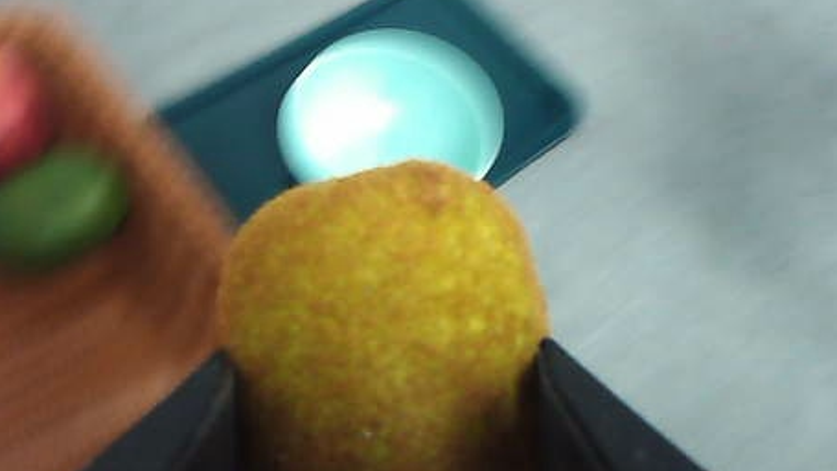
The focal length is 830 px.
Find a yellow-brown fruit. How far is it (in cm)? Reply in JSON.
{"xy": [387, 372], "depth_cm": 10.2}
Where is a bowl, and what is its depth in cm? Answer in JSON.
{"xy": [390, 103], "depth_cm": 53.3}
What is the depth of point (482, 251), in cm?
11.3
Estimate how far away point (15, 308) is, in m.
0.44
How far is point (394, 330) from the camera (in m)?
0.10
